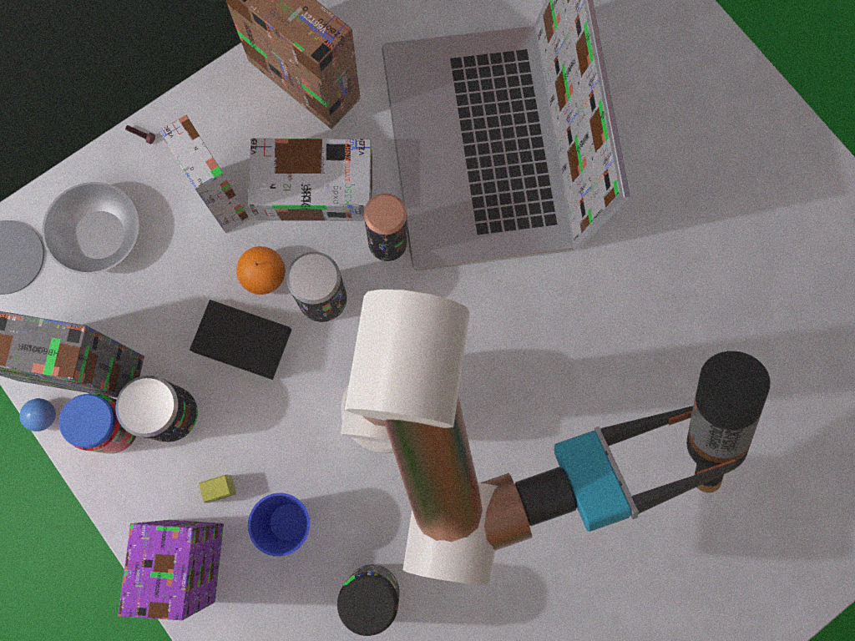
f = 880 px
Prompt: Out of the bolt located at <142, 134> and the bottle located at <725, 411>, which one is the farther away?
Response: the bolt

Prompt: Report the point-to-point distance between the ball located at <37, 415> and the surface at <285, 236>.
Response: ~0.39 metres

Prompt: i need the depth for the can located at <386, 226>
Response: ~1.08 metres

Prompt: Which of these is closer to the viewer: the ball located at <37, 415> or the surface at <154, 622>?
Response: the ball located at <37, 415>

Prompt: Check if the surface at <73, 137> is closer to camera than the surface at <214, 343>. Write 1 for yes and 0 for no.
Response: 0

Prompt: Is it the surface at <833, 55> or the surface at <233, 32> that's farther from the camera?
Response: the surface at <833, 55>

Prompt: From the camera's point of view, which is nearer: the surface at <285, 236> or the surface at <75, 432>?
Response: the surface at <75, 432>

